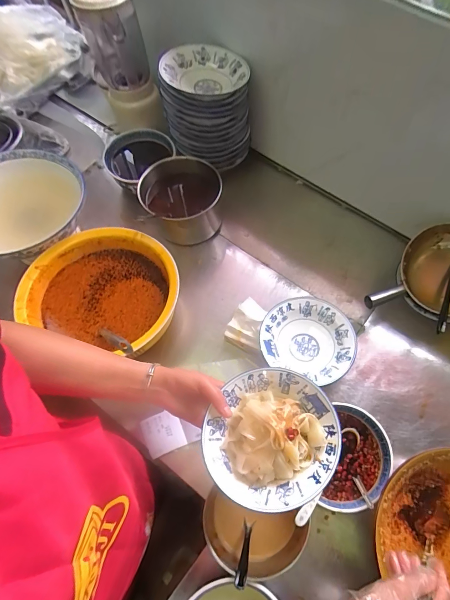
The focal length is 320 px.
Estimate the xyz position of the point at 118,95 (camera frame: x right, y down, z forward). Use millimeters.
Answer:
(-255, -494, 933)

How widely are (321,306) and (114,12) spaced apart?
727 mm

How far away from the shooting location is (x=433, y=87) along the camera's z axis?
597 mm

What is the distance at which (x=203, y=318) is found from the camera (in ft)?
2.55

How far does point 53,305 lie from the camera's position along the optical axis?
72.2 centimetres

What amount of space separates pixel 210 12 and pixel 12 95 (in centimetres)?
61.6

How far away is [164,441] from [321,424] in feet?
1.07

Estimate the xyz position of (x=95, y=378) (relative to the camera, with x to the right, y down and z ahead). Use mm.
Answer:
(-180, 120, 473)

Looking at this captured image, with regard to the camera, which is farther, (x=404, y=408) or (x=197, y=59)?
(x=197, y=59)

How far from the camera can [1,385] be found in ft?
0.89

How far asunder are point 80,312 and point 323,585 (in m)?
0.74

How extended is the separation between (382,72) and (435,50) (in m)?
0.10

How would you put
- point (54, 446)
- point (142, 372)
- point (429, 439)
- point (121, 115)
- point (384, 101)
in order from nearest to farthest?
point (54, 446)
point (142, 372)
point (429, 439)
point (384, 101)
point (121, 115)

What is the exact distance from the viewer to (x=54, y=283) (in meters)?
0.74

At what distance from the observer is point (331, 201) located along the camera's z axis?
0.91m

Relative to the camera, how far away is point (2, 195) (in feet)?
2.73

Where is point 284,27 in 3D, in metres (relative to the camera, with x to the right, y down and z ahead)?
(0.121, -0.502, 0.679)

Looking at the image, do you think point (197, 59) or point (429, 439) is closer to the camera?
point (429, 439)

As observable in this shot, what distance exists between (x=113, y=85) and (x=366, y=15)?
592 millimetres

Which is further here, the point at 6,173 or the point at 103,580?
the point at 6,173

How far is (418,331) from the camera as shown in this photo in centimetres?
69.9

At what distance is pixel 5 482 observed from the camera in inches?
8.70

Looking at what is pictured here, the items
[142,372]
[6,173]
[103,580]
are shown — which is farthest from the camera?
[6,173]
